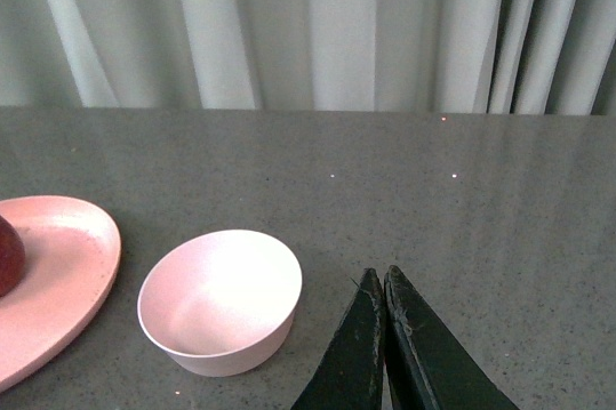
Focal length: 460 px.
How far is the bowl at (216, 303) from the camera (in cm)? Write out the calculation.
Physical size ≈ 12.1 cm
Edges: (173, 359), (274, 238)
Size in the image = sqrt((274 - 173)^2 + (359 - 238)^2) = 158 px
Distance = focal length * physical size / size in the image = 460 * 12.1 / 158 = 35.2 cm
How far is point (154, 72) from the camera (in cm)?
68.9
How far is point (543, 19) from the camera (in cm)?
57.9
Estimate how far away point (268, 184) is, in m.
0.527
